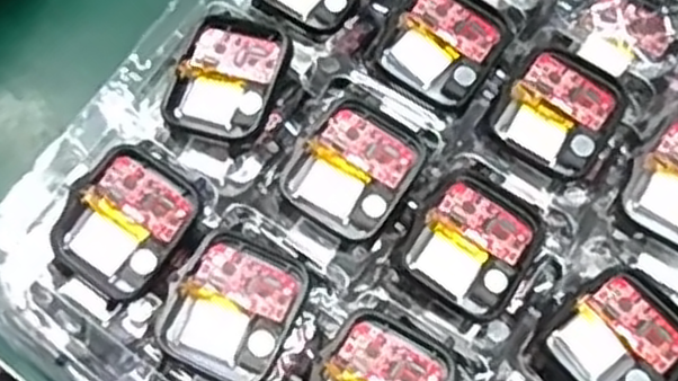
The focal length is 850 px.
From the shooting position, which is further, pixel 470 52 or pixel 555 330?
pixel 470 52

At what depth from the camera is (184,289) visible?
25.7cm

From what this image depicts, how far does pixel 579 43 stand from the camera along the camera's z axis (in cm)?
30.5

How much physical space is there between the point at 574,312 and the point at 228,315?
0.11m

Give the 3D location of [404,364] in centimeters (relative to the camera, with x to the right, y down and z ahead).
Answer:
(1.9, 5.1, 25.0)

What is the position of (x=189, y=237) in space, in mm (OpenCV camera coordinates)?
(-46, 14, 263)

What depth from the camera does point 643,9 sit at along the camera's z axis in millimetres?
304

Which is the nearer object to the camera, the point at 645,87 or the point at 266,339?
the point at 266,339

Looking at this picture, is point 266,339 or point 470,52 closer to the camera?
point 266,339

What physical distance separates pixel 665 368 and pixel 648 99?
0.10 meters

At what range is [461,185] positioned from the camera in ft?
0.90

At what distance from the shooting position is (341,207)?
274 mm

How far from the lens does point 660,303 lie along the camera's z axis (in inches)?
10.39

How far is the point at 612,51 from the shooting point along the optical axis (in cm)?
30.3

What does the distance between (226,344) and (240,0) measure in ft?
0.40

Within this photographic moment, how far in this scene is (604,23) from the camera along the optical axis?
30.4 cm

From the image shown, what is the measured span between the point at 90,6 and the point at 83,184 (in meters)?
0.14

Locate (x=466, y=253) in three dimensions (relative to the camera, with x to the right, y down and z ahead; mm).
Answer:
(40, 20, 269)

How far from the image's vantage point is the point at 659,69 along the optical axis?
0.30 meters

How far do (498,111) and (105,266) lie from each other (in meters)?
0.14

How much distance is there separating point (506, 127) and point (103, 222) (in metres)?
0.14
